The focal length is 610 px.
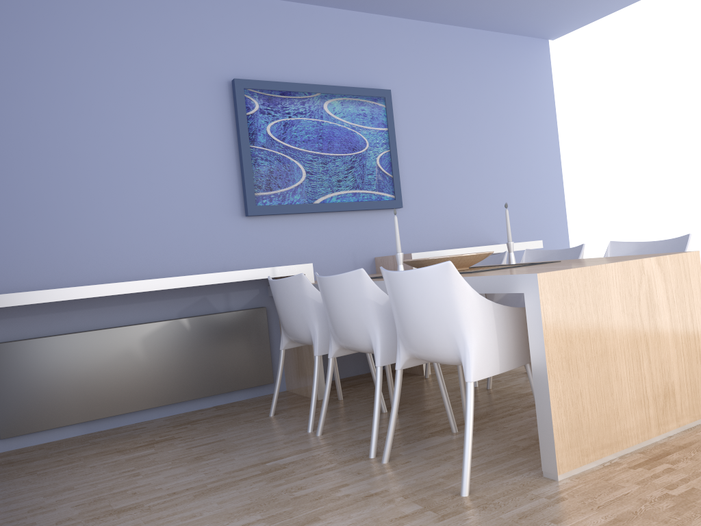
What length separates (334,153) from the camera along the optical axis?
14.2 feet

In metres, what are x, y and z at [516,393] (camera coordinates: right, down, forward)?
(0.93, 0.73, 3.38)

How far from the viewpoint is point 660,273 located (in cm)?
245

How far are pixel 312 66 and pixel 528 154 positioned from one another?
221 cm

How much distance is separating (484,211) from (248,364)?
7.97ft

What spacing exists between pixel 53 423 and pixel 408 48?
363 cm

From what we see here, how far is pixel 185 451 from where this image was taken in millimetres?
2921

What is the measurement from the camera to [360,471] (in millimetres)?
2386

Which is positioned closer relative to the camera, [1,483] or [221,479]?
[221,479]

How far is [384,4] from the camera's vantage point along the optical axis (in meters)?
4.50

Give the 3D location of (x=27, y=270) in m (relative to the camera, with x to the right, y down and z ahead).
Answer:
(-1.79, 0.04, 3.36)

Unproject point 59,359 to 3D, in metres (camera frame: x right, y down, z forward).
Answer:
(-1.60, 0.53, 3.35)

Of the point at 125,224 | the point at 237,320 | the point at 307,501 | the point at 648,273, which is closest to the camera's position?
the point at 307,501

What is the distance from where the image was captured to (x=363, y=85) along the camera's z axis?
15.0ft

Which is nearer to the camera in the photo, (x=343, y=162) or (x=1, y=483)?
(x=1, y=483)

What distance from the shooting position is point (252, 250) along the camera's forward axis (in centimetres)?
405

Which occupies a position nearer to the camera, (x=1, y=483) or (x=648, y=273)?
(x=648, y=273)

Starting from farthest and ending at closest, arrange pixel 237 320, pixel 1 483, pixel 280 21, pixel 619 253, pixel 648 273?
pixel 280 21 → pixel 237 320 → pixel 619 253 → pixel 1 483 → pixel 648 273

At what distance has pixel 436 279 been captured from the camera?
2.14 meters

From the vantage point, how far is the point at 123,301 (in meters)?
3.61

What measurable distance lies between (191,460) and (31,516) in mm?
680

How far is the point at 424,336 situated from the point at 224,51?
2.68 meters

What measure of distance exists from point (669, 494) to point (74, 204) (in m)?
3.22
